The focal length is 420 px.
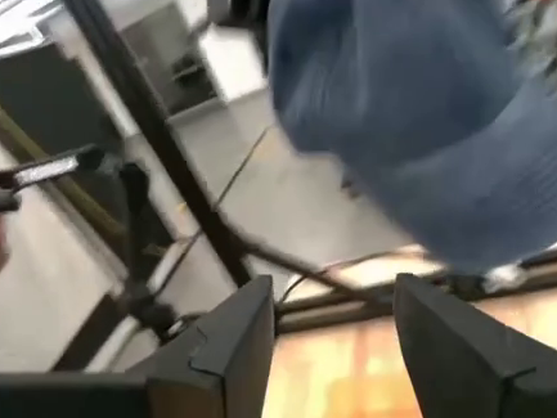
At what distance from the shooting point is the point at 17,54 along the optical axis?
264.3 cm

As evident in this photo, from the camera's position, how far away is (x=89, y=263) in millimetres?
2573

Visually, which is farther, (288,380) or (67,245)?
(67,245)

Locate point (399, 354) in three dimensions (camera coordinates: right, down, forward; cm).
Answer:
(19.0, 22.9, 64.2)

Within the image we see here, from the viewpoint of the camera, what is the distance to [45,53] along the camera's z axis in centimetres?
283.4

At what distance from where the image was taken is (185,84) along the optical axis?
571.1 centimetres

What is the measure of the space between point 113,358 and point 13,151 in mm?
1309

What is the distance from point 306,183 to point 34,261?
6.646 feet

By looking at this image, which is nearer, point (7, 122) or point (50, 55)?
point (7, 122)

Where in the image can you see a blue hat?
(418, 115)

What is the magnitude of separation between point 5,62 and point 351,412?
113.12 inches

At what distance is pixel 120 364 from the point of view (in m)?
2.289

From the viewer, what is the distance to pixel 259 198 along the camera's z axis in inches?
142.49

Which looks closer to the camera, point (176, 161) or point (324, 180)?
point (176, 161)

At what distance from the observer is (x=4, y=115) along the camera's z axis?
7.979 ft

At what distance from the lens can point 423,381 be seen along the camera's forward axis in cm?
8.5

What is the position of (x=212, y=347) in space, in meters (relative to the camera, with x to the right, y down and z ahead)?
(-0.011, 0.022, 0.067)

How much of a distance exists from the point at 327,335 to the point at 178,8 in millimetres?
5577
